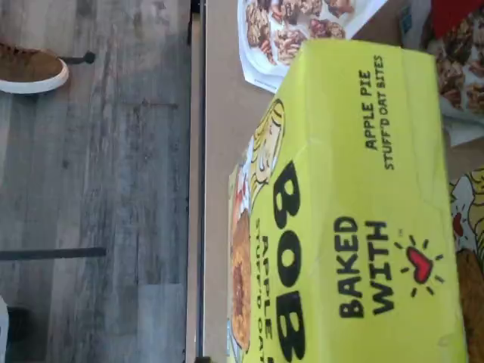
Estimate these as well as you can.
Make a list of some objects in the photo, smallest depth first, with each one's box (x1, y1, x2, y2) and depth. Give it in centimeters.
- yellow-green snack box: [227, 40, 467, 363], 13.3 cm
- white snack bag: [237, 0, 387, 93], 27.3 cm
- white snack bag: [400, 0, 484, 123], 28.4 cm
- brown shoe: [0, 42, 69, 94], 99.5 cm

